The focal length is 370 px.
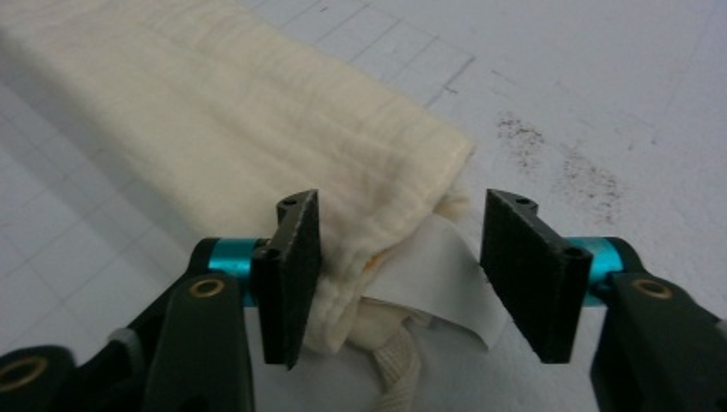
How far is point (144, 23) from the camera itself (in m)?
0.157

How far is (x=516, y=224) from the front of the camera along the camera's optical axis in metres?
0.078

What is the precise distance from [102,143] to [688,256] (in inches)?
7.82

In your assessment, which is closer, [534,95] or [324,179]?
[324,179]

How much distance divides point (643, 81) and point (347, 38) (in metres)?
0.127

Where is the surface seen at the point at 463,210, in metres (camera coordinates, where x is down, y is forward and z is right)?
(0.002, 0.120, 0.032)

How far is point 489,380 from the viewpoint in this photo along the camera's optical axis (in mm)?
97

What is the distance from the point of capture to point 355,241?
0.091 m

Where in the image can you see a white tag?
(438, 278)

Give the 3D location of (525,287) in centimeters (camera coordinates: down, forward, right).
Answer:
(1.7, 7.5, 3.3)

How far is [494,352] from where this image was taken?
10.1 cm

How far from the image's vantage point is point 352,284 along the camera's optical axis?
3.48 inches

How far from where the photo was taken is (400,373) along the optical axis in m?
0.097

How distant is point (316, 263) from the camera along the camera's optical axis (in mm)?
89

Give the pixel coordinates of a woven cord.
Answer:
(395, 368)

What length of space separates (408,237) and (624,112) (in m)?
0.113

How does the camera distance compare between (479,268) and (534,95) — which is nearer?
(479,268)

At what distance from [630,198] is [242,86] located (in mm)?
137
